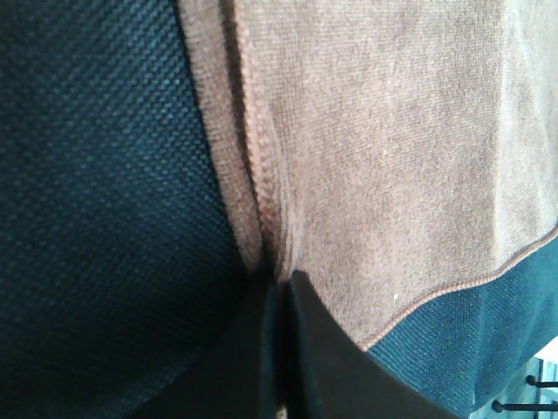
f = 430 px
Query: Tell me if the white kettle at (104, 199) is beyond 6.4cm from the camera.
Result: no white kettle visible
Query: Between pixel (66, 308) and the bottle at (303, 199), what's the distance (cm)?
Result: not in this picture
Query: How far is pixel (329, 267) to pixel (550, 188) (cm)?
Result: 18.5
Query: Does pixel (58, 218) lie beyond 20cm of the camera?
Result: no
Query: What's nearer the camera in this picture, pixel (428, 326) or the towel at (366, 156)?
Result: towel at (366, 156)
